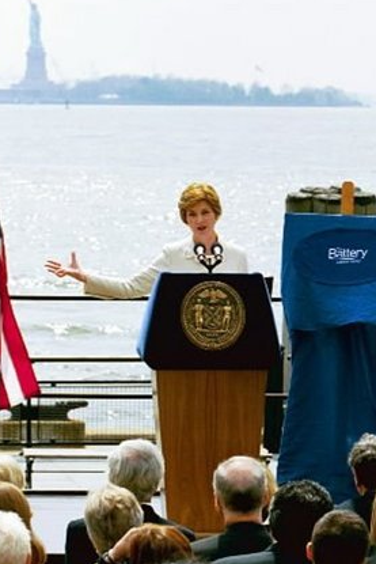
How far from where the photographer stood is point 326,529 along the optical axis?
684 centimetres

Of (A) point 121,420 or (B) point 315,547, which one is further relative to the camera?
(A) point 121,420

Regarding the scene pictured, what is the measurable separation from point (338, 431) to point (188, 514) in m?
0.75

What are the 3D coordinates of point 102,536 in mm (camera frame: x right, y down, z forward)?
(-217, 643, 7725)

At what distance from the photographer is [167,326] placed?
11.3 m

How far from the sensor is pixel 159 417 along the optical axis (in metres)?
11.6

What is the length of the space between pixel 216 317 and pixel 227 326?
6 centimetres

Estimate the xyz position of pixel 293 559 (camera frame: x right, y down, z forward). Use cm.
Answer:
(27, 70, 769)

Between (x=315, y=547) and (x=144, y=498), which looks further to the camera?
(x=144, y=498)

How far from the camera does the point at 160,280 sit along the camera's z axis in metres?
11.3

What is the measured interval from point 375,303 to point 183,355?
2.77 ft

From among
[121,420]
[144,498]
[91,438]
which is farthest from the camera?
[121,420]

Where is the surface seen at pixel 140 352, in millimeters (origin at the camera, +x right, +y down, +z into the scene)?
(-180, 267, 11534)

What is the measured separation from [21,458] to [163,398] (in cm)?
599

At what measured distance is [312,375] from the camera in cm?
1203

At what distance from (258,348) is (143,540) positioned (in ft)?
14.9

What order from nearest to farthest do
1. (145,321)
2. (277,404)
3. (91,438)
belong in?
(145,321) < (277,404) < (91,438)

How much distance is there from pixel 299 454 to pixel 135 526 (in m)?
4.38

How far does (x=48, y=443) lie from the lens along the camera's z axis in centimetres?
1577

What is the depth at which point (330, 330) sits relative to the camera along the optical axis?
39.2 ft

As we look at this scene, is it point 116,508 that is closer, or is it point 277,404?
point 116,508

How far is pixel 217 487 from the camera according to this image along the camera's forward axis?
27.1 ft

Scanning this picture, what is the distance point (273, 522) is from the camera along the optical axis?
777 cm
